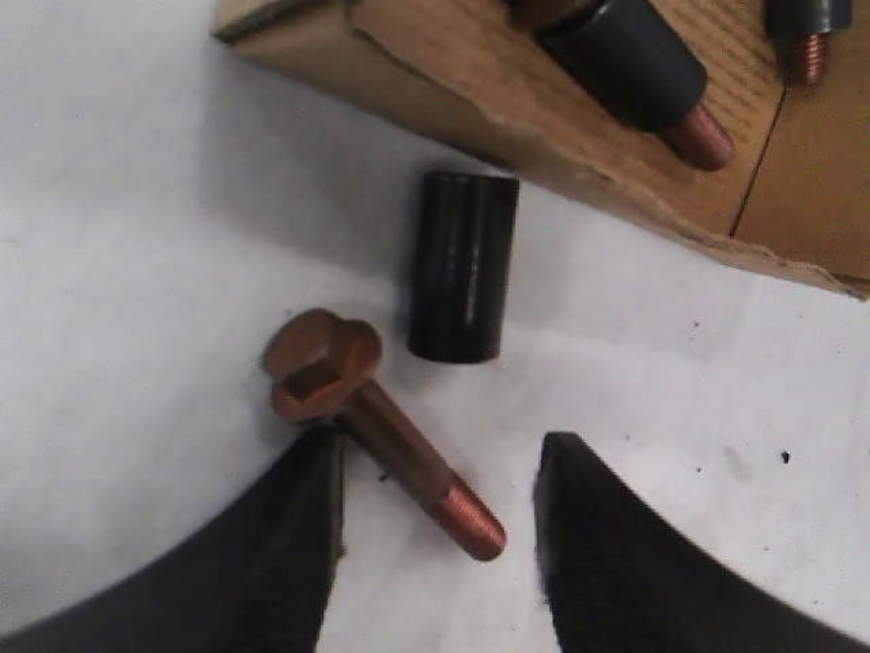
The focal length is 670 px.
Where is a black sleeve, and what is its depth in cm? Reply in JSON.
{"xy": [462, 265], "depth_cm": 11.6}
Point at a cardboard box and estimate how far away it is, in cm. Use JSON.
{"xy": [449, 95], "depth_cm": 8.3}
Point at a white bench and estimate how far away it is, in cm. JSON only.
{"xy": [165, 272], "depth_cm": 10.2}
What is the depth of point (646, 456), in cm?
18.2
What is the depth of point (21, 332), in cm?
9.3
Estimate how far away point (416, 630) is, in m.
0.146
